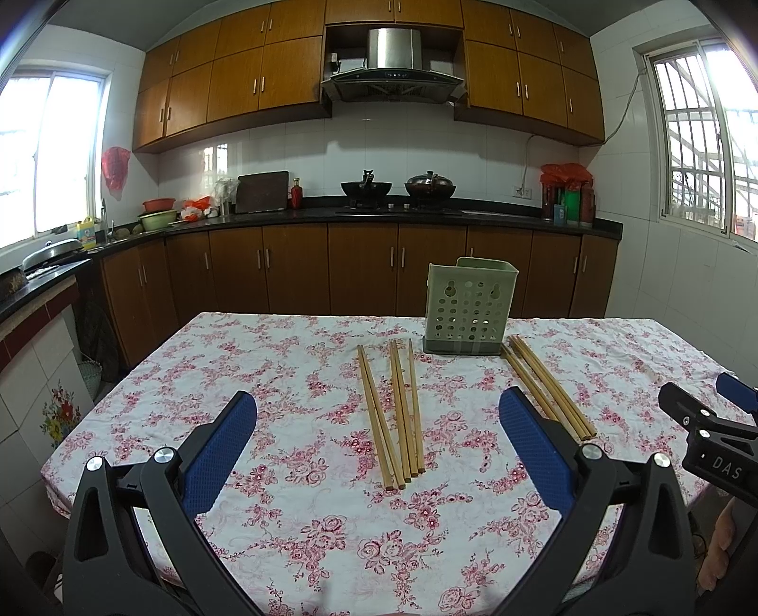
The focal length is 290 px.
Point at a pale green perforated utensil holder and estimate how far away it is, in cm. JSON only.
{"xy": [469, 296], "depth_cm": 41.1}
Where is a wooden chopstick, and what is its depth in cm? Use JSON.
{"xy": [388, 480], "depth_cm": 23.2}
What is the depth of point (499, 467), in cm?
23.9
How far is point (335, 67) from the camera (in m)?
1.573
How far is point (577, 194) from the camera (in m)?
1.669
